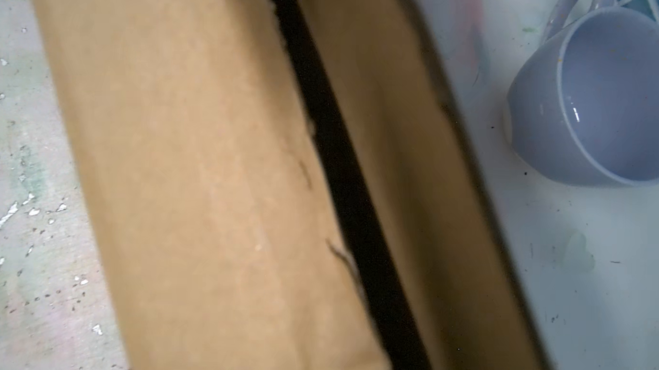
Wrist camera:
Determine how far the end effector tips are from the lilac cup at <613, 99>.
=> 0.319 m
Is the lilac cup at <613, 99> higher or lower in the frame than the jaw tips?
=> higher
